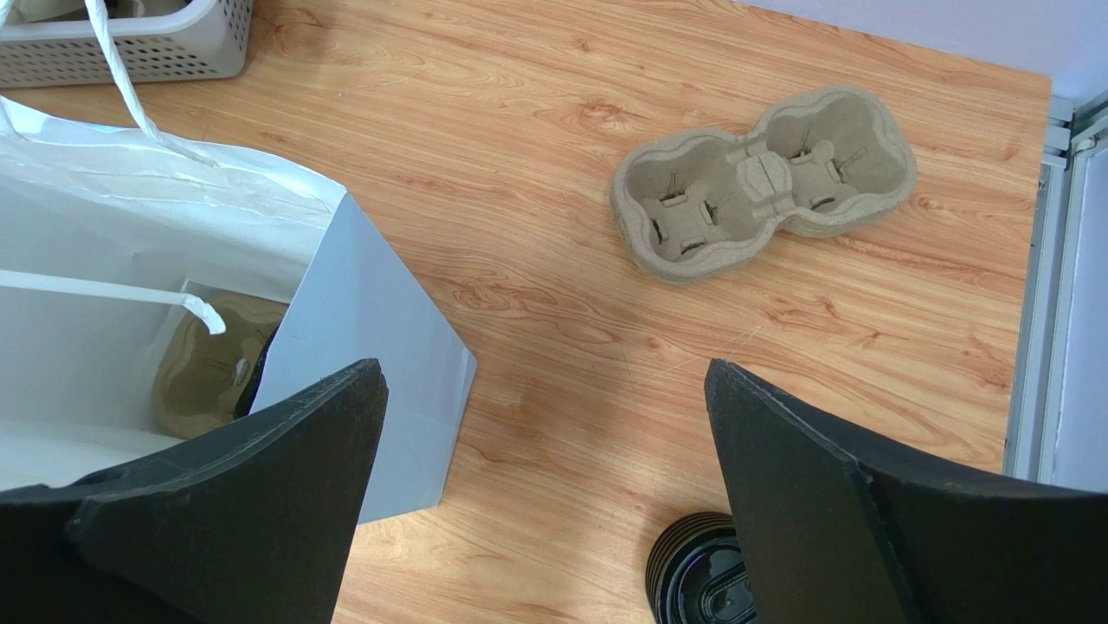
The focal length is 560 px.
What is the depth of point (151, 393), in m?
0.392
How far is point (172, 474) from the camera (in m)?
0.075
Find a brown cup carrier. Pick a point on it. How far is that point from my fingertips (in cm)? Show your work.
Where the fingertips would meet: at (544, 374), depth ~ 14.9 cm
Brown cup carrier: at (809, 176), depth ~ 43.8 cm
Ahead = object depth - fingertip depth = 43.8 - 14.9 = 28.9 cm
Right of the fingertips ~ 20.8 cm
Down from the fingertips ~ -12.2 cm
Distance = sqrt(ahead**2 + right**2 + down**2) = sqrt(28.9**2 + 20.8**2 + (-12.2)**2) = 37.6 cm
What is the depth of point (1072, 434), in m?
0.437
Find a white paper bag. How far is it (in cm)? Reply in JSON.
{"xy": [144, 209], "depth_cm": 25.1}
